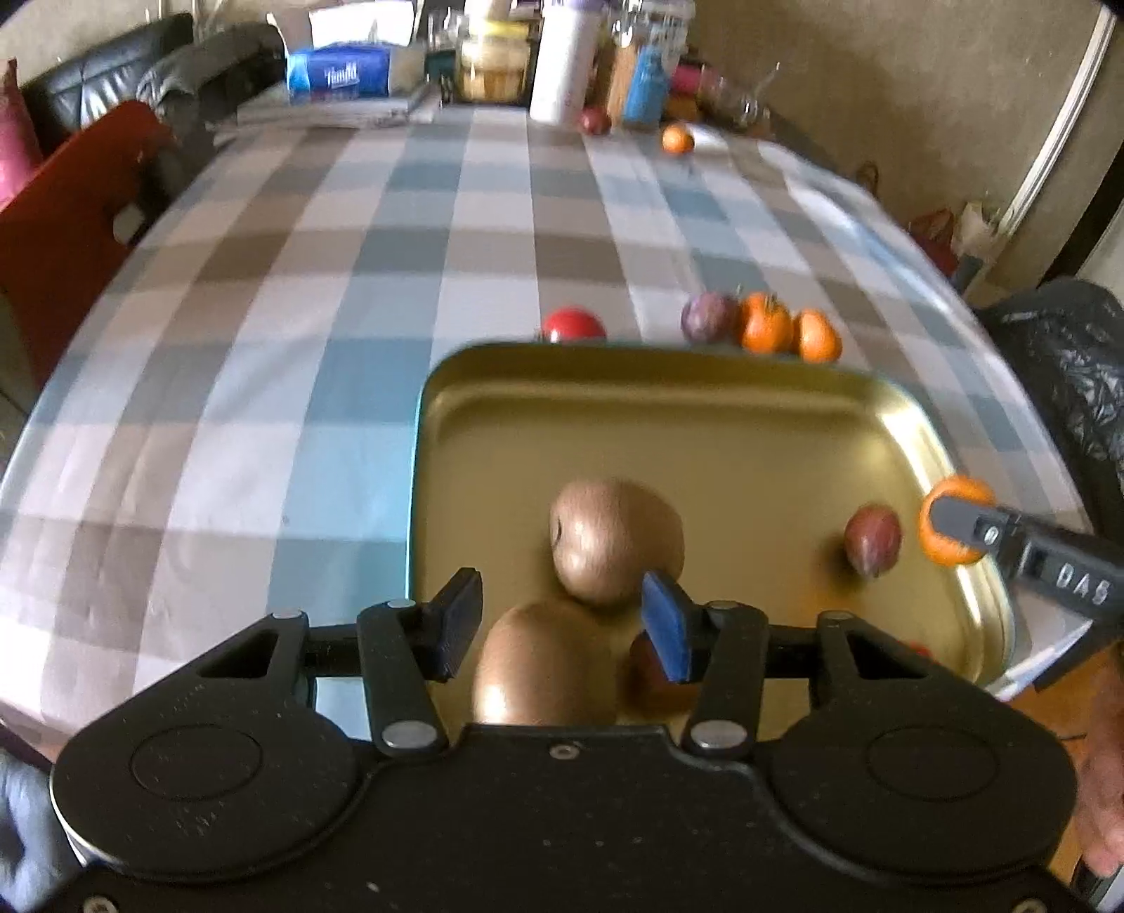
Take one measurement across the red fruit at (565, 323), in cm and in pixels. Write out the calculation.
Real span ≈ 3.2 cm
Endpoints: (541, 326), (601, 321)
Span in pixels = sqrt((601 - 541)^2 + (326 - 321)^2) = 60 px
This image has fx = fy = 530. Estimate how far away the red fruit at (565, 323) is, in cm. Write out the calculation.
Distance = focal length * real span / span in pixels = 530 * 3.2 / 60 = 28.3 cm
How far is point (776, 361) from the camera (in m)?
0.280
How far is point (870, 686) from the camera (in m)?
0.063
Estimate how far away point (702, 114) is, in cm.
57.6
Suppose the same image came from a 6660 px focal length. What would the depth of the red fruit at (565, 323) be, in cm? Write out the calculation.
Distance = focal length * real span / span in pixels = 6660 * 3.2 / 60 = 355.2 cm
